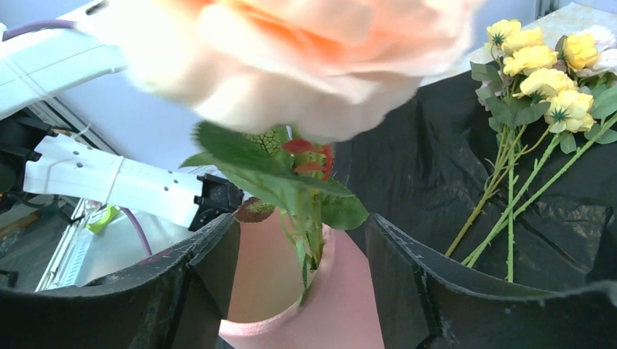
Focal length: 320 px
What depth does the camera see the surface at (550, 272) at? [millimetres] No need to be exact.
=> The distance between the camera and the surface at (550, 272) comes out to 349 millimetres.
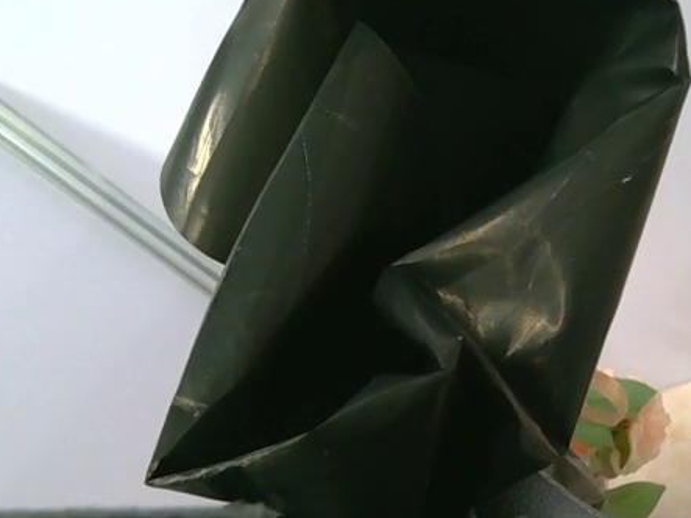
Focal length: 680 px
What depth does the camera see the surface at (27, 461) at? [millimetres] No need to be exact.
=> The distance between the camera and the surface at (27, 461) comes out to 730 millimetres.
